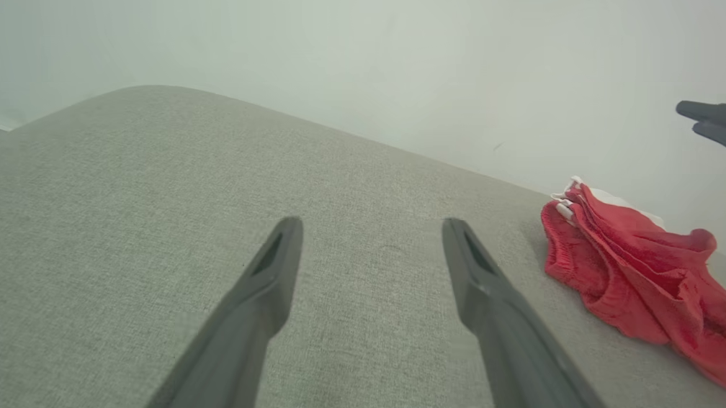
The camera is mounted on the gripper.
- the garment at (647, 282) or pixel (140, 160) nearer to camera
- Of the garment at (647, 282) and pixel (140, 160), nearest the camera position is the garment at (647, 282).
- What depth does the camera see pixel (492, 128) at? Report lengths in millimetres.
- The z-distance from the camera to pixel (492, 128) is 658 mm.
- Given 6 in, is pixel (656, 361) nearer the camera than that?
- Nope
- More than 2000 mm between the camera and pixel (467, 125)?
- Nope
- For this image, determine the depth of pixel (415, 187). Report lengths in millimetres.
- The camera sees pixel (415, 187) at a depth of 383 mm.
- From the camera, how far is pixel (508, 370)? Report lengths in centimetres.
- Pixel (508, 370) appears at a camera distance of 7 cm.
